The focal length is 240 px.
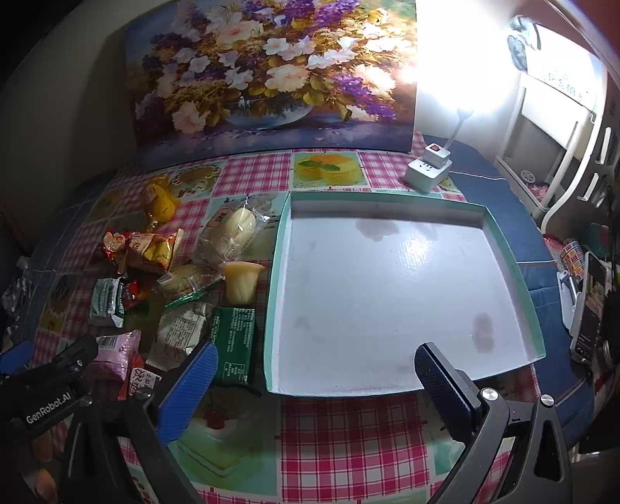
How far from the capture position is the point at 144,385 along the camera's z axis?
161 millimetres

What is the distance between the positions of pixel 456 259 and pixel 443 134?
431mm

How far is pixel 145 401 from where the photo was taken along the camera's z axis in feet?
0.184

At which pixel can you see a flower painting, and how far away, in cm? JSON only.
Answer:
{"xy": [271, 78], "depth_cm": 31.7}

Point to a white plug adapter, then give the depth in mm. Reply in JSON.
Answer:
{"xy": [428, 170], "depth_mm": 325}

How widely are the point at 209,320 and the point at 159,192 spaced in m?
0.230

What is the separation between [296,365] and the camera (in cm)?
20.1

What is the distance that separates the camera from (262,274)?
257 millimetres

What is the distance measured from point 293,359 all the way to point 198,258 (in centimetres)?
17.3

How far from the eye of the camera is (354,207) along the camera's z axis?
0.992ft

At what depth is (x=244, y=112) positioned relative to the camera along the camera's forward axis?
0.360 meters

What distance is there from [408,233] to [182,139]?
0.462 m

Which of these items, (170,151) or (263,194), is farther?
(170,151)

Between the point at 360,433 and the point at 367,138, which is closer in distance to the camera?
the point at 360,433

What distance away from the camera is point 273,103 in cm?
35.3

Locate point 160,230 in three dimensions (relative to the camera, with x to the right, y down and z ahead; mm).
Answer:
(-234, -65, 306)

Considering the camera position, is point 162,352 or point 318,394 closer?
point 318,394

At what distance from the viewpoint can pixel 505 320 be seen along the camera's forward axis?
0.698 feet

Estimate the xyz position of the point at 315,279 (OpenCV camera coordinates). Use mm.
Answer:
(1, 7, 251)
